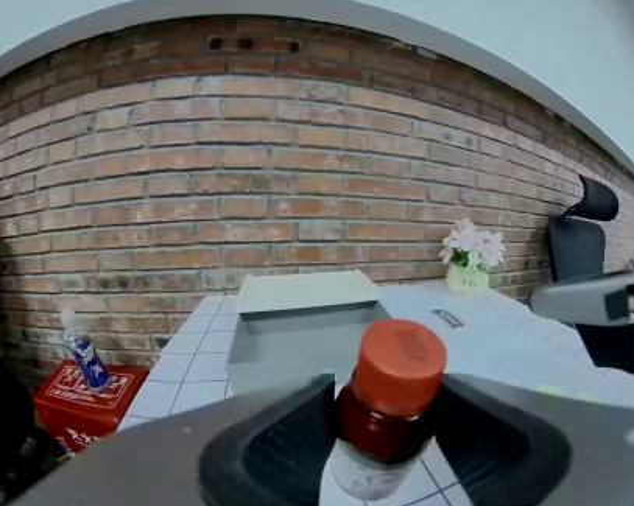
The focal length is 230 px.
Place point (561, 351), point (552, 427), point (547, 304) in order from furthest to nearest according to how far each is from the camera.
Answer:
point (561, 351)
point (547, 304)
point (552, 427)

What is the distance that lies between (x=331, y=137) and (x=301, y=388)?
588 mm

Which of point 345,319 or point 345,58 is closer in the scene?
point 345,319

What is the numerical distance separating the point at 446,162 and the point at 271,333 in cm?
64.1

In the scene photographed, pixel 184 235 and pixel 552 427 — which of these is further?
pixel 184 235

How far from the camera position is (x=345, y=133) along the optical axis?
561mm

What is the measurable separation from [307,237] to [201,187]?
28.6 cm

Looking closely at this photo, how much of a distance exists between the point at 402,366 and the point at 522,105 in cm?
103.7

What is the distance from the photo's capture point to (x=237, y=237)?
593 millimetres

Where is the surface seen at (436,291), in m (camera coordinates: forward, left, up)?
(0.589, -0.329, -0.109)

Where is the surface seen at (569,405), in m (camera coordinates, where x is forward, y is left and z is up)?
(0.033, -0.065, -0.043)

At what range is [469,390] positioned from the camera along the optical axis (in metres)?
0.06

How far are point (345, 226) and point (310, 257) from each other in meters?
0.12

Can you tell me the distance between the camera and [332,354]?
0.921 ft

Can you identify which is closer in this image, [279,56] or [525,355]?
[525,355]

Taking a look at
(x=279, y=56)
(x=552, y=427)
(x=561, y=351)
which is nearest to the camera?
(x=552, y=427)

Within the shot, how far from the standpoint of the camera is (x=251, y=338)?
398 mm

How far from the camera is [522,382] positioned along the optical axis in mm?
234

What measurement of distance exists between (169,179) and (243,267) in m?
0.28

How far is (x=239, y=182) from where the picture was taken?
22.30 inches

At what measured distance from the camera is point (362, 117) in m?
0.56

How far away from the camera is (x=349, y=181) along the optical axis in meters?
0.59

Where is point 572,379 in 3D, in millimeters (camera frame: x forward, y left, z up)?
(201, -384, -203)
